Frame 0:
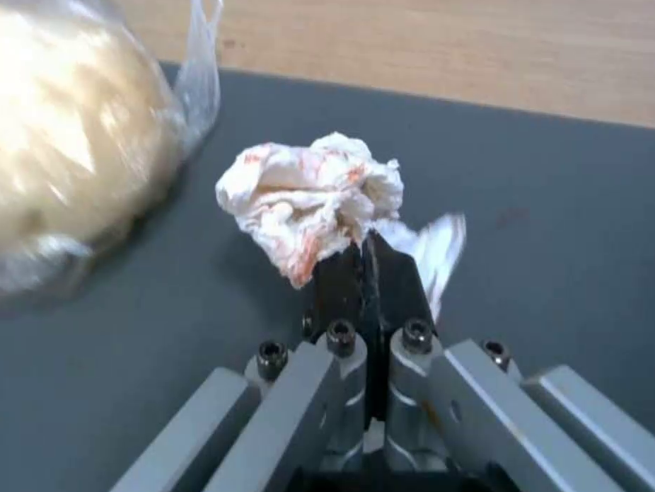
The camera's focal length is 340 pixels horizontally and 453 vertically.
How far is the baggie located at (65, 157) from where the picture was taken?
4.2 in.
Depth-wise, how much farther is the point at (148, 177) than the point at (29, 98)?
1.0 in.
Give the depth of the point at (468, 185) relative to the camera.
5.9 in.
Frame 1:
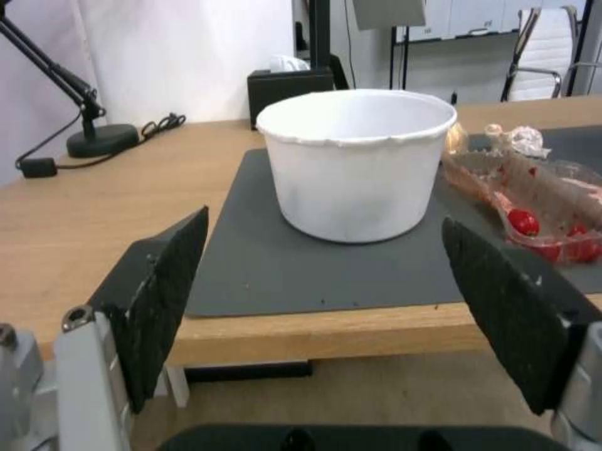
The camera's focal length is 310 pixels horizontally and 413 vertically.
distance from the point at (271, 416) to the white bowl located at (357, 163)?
38.8 in.
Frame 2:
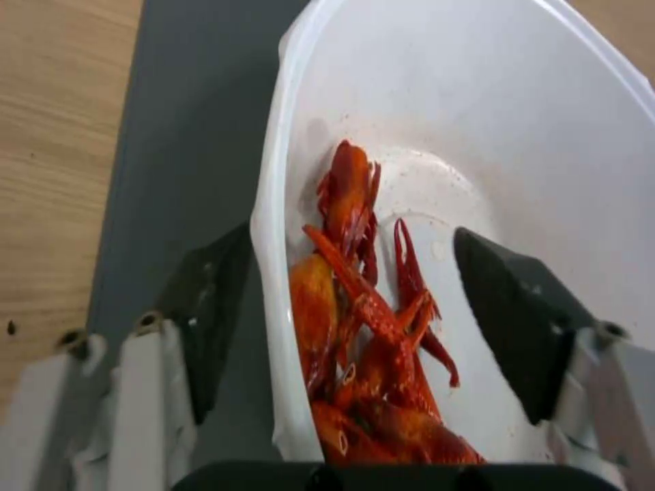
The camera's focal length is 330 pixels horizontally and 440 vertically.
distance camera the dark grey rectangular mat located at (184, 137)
7.0 in.
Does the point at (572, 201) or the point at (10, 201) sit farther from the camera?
The point at (572, 201).
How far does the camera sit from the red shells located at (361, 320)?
5.8 in.
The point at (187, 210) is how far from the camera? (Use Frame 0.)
5.6 in.
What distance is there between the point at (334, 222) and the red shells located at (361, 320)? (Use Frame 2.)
1.5 in.
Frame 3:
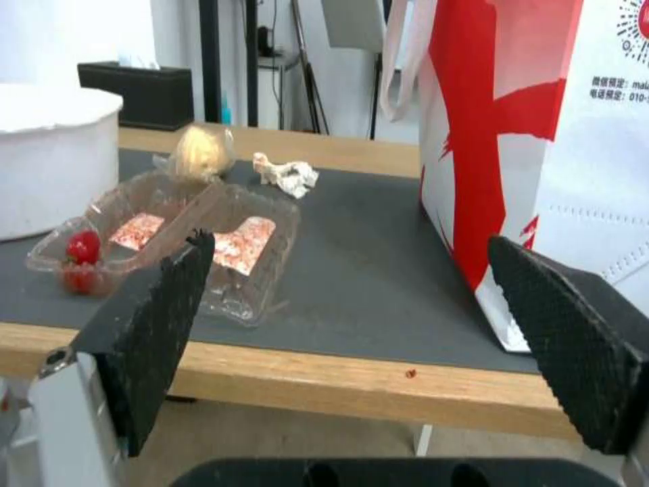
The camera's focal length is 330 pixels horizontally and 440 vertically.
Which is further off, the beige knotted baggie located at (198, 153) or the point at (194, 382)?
The beige knotted baggie located at (198, 153).
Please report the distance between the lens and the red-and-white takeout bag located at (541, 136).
9.5 in.
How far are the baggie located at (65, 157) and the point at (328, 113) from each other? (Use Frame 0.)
4.5 in.
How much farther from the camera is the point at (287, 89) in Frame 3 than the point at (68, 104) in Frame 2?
77.2 in.
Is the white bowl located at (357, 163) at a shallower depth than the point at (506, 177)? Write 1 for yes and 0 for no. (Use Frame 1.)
1
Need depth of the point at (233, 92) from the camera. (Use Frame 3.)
56.2 in.
